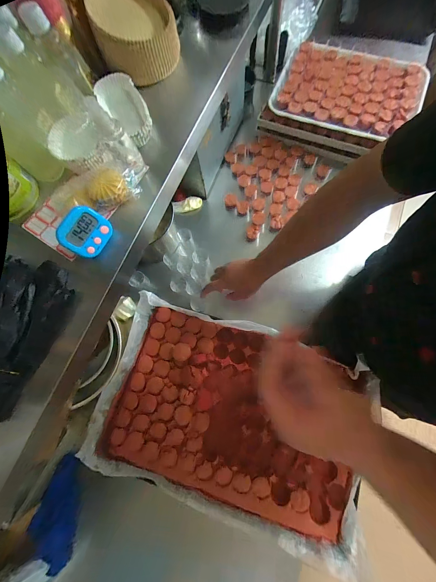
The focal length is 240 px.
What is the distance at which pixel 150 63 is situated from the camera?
435 millimetres

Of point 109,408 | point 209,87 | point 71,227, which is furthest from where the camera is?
point 209,87

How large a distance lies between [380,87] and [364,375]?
2.664 ft

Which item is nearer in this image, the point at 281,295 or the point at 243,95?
the point at 281,295

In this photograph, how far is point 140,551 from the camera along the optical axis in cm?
73.2

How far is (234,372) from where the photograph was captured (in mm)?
622

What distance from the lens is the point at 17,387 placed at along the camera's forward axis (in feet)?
1.14

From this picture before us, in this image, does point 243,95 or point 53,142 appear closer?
point 53,142

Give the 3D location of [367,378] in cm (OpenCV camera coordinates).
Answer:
(35.6, 20.4, 55.2)

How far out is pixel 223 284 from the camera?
562mm

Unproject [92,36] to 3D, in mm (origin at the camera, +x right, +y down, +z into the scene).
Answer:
(-225, -463, 428)

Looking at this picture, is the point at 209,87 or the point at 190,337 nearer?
the point at 190,337

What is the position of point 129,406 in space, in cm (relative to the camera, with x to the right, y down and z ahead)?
(-21.6, 28.4, 60.9)

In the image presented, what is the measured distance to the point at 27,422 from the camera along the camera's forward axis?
0.44 metres

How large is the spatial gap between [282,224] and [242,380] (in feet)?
1.48

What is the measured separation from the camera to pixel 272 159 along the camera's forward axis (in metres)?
0.74

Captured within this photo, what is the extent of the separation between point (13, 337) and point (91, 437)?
0.36 m

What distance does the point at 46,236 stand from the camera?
41.1 cm

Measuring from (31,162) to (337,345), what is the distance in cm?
78.4

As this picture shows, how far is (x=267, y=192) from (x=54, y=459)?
0.90m

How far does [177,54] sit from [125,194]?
336 millimetres

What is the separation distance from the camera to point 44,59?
399 mm

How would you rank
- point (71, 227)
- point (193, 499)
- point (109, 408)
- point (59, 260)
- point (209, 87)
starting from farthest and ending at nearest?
point (209, 87)
point (109, 408)
point (193, 499)
point (59, 260)
point (71, 227)
